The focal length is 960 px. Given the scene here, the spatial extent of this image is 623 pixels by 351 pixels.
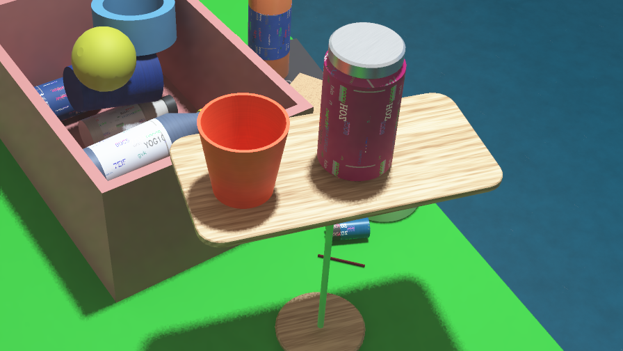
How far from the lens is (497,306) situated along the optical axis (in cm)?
109.9

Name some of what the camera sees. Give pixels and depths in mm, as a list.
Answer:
- battery (352,230): 1146 mm
- bottle (122,119): 1233 mm

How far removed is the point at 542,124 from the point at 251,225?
79.34 inches

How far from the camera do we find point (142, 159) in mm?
1114

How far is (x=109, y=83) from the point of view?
1.120 metres

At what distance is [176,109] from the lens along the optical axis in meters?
1.279

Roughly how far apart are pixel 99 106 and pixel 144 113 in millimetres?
72

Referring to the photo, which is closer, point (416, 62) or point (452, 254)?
point (452, 254)

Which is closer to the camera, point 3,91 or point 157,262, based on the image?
point 157,262

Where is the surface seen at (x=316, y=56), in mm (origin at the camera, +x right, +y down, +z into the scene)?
(14, -355, 2878)

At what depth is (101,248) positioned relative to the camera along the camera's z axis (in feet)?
3.408

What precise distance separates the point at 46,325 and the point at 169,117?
0.277 m

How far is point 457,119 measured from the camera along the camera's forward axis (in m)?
0.942

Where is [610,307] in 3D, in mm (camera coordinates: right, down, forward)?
(691, 305, 2224)

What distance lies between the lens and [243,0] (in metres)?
1.534

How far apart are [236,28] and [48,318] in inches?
23.43

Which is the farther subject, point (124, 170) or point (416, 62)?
point (416, 62)

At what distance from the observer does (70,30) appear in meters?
1.274
